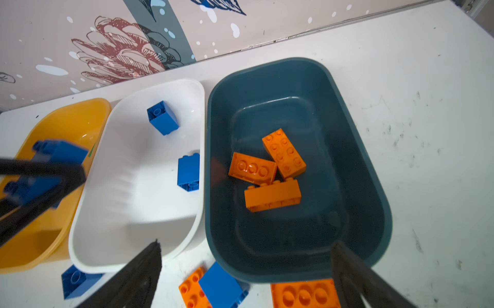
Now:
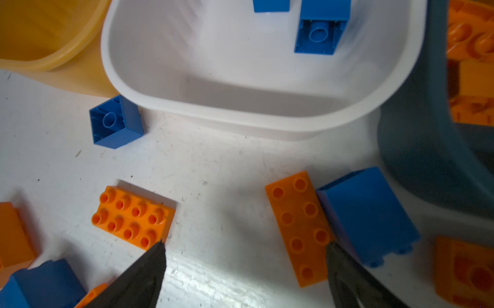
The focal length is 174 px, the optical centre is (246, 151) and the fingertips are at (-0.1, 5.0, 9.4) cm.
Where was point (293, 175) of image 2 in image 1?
[192, 273]
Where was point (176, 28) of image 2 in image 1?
[117, 200]
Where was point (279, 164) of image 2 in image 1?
[188, 266]
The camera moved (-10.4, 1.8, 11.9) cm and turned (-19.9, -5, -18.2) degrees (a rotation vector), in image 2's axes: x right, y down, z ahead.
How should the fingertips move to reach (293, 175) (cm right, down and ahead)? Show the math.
Match in image 1: (192, 273)
Lens distortion: small
With the camera's turn undone = (192, 273) rotated by (19.9, 5, 18.2) degrees = (193, 181)
Disparity in x = 193 - 293 = -100 px
Pixels from centre = 193 - 246 = -53 px
Depth = (focal length × move right - pixels from centre × move ahead) / disparity = (174 × (-10.4) - (-53) × 11.9) / (-100) = (-1809.6 - (-630.7)) / (-100) = -1178.9 / (-100) = 11.8 cm
Right of the camera = (x - centre x) × depth / focal length = (293 - 246) × 11.8 / 174 = 3.2 cm
Down from the camera = (y - centre y) × depth / focal length = (175 - 151) × 11.8 / 174 = 1.6 cm
From the fingertips = (right, down, depth) - fingertips = (3.2, 1.6, 11.8) - (-0.1, 5.0, 9.4) = (3.3, -3.4, 2.4) cm
Between the fingers? no
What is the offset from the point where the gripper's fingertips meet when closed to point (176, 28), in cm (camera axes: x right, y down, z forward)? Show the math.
Match in image 1: (117, 200)
Lens distortion: small, but non-square pixels can throw off triangulation
Depth ≈ 15.0 cm
Right of the camera ≈ -6.1 cm
Down from the camera ≈ -10.0 cm
From the fingertips = (right, down, depth) - fingertips = (-6.1, -10.0, 15.0) - (-0.1, 5.0, 9.4) = (-6.0, -15.0, 5.6) cm
Between the fingers? no
